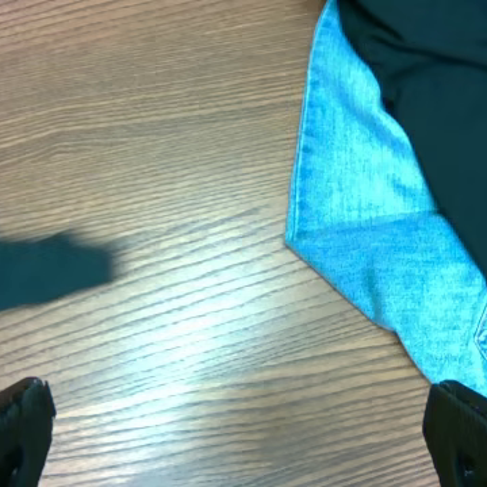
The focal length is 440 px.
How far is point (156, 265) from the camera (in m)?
0.341
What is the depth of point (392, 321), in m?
0.316
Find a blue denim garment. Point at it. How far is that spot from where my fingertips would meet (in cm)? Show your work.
Where the fingertips would meet: at (237, 402), depth ≈ 9.5 cm
Blue denim garment: at (403, 257), depth ≈ 32.4 cm
Ahead = object depth − fingertip depth = 32.4 − 9.5 = 22.9 cm
Right of the fingertips ≈ 12.3 cm
Down from the fingertips ≈ -2.3 cm
Total distance = √(ahead² + right² + down²) = √(22.9² + 12.3² + (-2.3)²) = 26.1 cm
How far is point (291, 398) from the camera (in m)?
0.318
